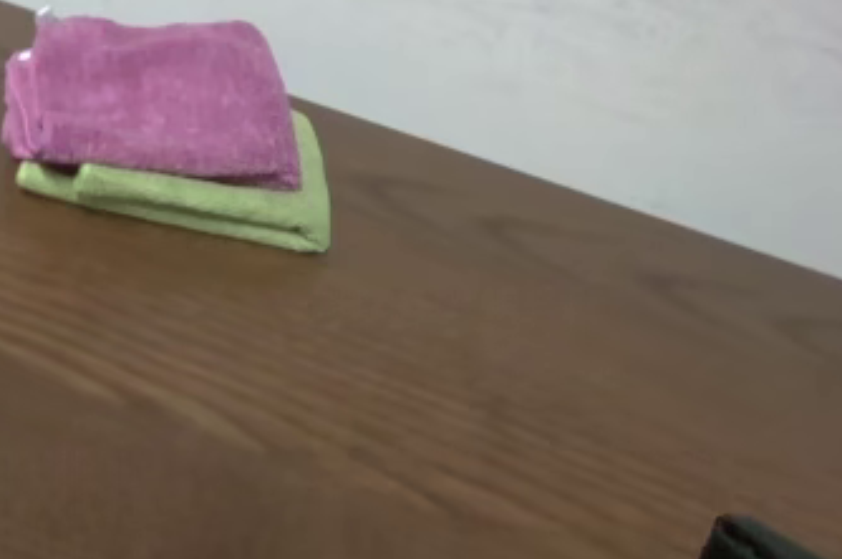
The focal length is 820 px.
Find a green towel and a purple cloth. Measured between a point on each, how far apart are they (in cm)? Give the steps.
Green towel: at (271, 217), depth ≈ 44.1 cm
Purple cloth: at (132, 96), depth ≈ 44.0 cm
Gap across the image ≈ 9.9 cm
Depth gap = 44.1 - 44.0 = 0.1 cm
Straight-line distance = √(gap across the image² + depth gap²) = √(9.9² + 0.1²) = 9.9 cm
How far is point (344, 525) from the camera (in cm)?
30.8
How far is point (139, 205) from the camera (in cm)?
42.6
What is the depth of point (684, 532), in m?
0.351
